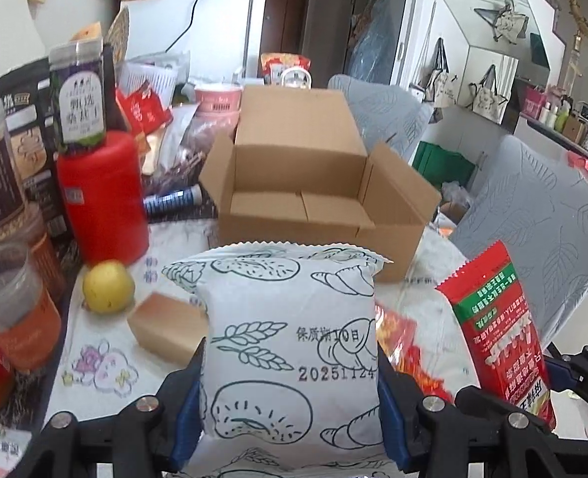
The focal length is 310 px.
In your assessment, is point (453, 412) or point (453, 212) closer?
point (453, 412)

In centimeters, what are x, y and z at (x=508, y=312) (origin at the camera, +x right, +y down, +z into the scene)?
(10.8, 3.4, 12.3)

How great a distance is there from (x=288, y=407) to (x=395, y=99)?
2.916 feet

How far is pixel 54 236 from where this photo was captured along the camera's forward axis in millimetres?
339

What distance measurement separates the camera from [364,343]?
85 mm

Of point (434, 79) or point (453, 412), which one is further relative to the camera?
point (434, 79)

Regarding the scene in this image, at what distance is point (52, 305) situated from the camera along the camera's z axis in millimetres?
218

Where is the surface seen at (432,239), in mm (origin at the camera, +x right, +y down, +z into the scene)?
(230, -2, 471)

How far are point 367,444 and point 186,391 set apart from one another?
57 millimetres

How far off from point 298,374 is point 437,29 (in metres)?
2.38

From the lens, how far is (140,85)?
0.51m

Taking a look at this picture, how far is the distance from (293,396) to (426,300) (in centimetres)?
32.9

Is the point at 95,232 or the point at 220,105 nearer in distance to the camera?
the point at 95,232

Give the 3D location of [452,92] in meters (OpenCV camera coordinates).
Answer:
(1.189, -1.124, 1.901)

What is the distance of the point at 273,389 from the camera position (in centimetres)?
7.1

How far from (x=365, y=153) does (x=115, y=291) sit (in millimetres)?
444

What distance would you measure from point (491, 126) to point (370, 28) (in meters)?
1.14

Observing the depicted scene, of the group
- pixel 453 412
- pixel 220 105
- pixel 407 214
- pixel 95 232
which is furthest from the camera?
pixel 220 105

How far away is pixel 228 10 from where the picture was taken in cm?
82.0

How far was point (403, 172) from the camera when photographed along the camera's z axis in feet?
1.34

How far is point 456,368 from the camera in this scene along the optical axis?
0.894 feet

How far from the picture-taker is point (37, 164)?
27.9cm

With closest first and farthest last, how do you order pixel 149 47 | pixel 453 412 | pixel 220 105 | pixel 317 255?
pixel 453 412 < pixel 317 255 < pixel 220 105 < pixel 149 47
